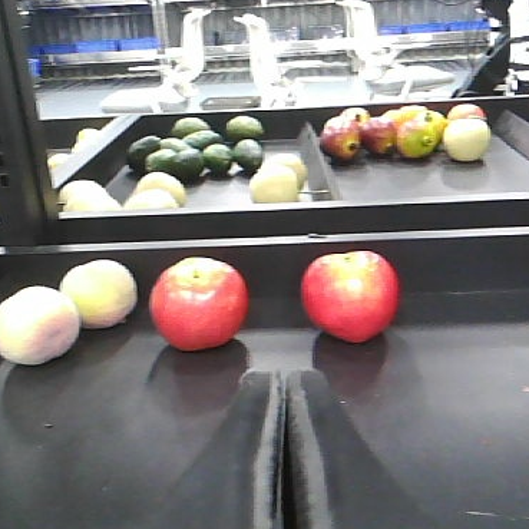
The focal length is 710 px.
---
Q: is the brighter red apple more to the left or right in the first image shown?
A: right
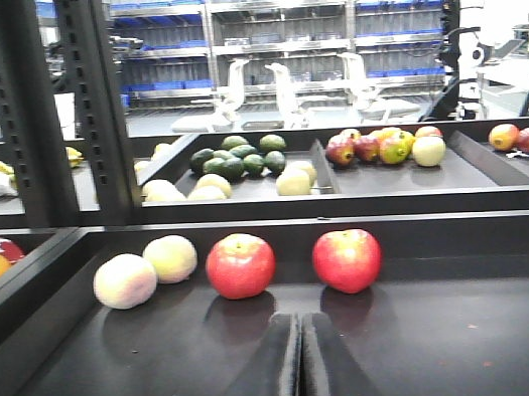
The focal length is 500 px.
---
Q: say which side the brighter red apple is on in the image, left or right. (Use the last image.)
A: right
